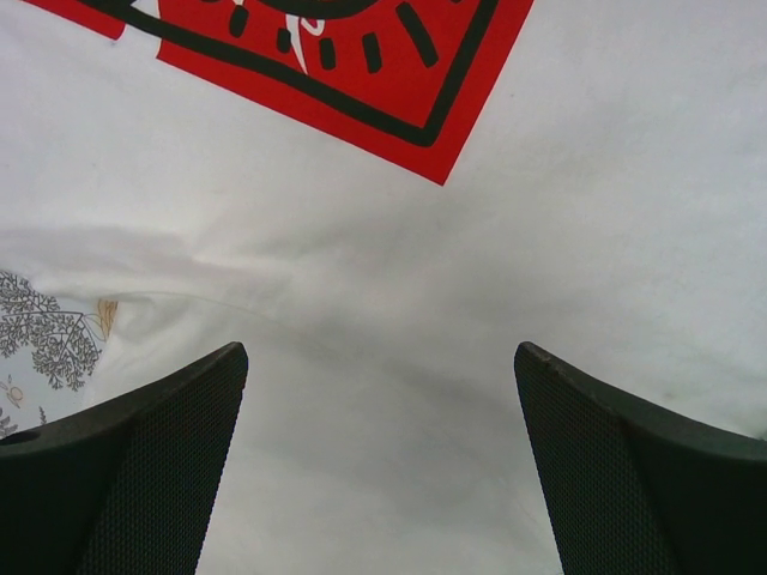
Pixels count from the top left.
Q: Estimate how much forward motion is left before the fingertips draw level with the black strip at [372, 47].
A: Along the tool axis, the black strip at [372, 47] sits beyond the tool tip by 107 mm.
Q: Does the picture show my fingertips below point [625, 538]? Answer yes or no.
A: No.
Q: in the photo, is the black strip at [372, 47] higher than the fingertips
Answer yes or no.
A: Yes.
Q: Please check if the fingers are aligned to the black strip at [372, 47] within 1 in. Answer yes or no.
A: no
